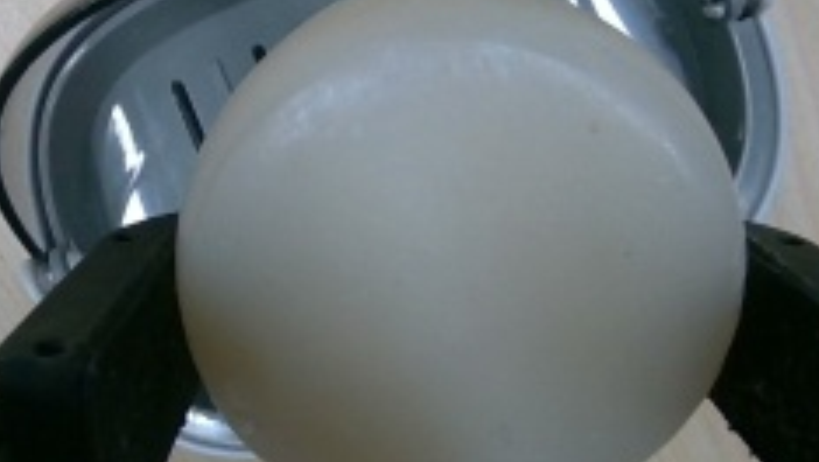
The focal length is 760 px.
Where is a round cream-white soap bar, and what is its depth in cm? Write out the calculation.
Location: (460, 250)
Opposite edges: (196, 168), (724, 344)
Size in the image = √((724 − 196)² + (344 − 168)²) = 557 px
Actual size ≈ 6.1 cm
Distance = focal length × actual size / size in the image = 760 × 6.1 / 557 = 8.3 cm
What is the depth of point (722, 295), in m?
0.082
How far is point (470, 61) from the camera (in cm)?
7.1
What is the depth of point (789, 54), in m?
0.177
